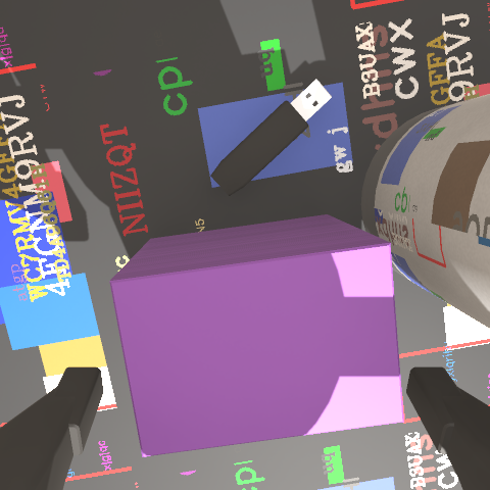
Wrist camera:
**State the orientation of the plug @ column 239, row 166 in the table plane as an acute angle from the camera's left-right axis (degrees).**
about 43 deg

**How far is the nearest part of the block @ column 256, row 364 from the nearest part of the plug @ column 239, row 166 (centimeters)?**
about 1.2 cm

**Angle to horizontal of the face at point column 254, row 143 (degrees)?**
about 1 deg

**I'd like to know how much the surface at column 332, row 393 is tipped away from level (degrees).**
about 0 deg

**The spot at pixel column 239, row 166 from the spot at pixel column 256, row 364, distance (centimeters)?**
about 7.2 cm

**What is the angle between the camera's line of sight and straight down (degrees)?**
about 10 deg

